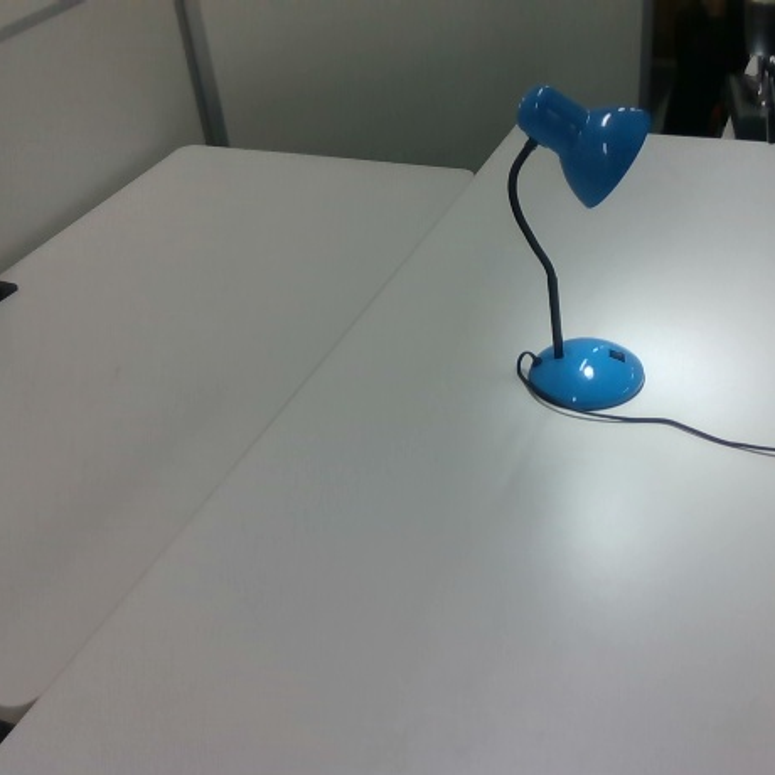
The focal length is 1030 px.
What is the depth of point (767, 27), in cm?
98.3
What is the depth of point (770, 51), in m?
0.994
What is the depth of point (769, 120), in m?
1.106
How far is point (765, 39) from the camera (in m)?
0.991
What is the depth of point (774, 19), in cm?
97.5
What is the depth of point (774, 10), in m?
0.976
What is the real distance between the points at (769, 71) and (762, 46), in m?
0.051
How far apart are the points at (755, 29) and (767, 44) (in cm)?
1.9
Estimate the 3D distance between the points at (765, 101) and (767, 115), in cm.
1.8
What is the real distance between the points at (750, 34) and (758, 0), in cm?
3.2
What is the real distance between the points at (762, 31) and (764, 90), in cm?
8.9
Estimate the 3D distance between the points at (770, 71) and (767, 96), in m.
0.041
